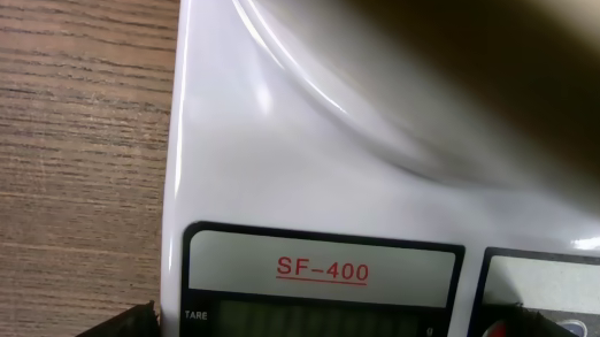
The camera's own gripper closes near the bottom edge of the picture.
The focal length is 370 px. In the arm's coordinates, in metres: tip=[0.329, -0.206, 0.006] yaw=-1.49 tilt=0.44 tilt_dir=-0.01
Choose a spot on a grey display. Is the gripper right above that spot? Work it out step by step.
Grey display: pixel (306, 335)
Spot straight below the gripper: (337, 329)
Error right in the image ≈ -0.008 m
Error up in the image ≈ 0.000 m
Image right, in the arm's axes = (cos(yaw), sin(yaw)) = (cos(-1.49), sin(-1.49)) = (0.081, -0.997)
Image up, in the arm's axes = (-sin(yaw), cos(yaw)) = (0.997, 0.081)
Move = error right × image right + error up × image up = -0.008 × (0.081, -0.997) + 0.000 × (0.997, 0.081) = (-0.001, 0.008) m
New position = tip + move = (0.329, -0.206) + (-0.001, 0.008) = (0.328, -0.198) m
Length of the move = √((-0.001)² + 0.008²) = 0.008 m
Lined up (within 0.02 m)? 0.008 < 0.02, so yes
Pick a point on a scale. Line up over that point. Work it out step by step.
Scale: pixel (316, 161)
Spot straight below the gripper: (337, 329)
Error right in the image ≈ -0.006 m
Error up in the image ≈ 0.043 m
Image right, in the arm's axes = (cos(yaw), sin(yaw)) = (cos(-1.49), sin(-1.49)) = (0.081, -0.997)
Image up, in the arm's axes = (-sin(yaw), cos(yaw)) = (0.997, 0.081)
Move = error right × image right + error up × image up = -0.006 × (0.081, -0.997) + 0.043 × (0.997, 0.081) = (0.042, 0.009) m
New position = tip + move = (0.329, -0.206) + (0.042, 0.009) = (0.371, -0.197) m
Length of the move = √(0.042² + 0.009²) = 0.043 m
Lined up before moving (within 0.02 m)? 0.043 ≥ 0.02, so no
